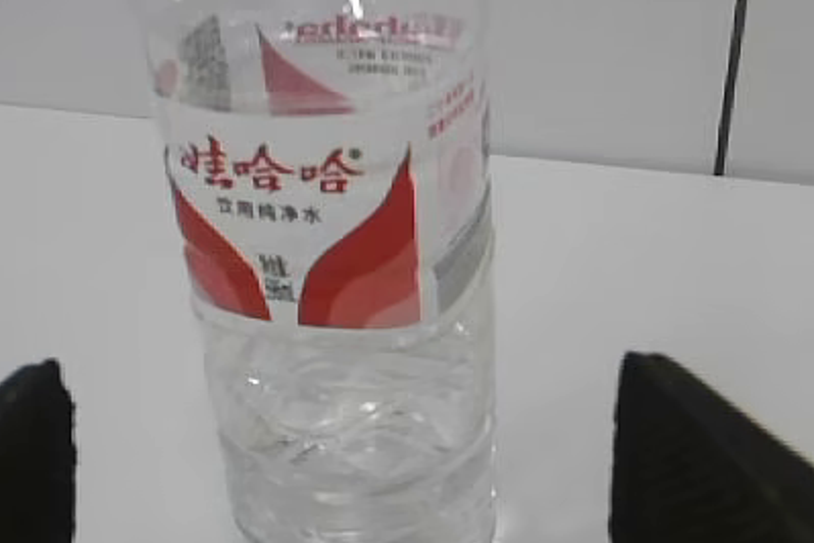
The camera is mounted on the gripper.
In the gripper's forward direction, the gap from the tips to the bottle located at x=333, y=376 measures six centimetres.
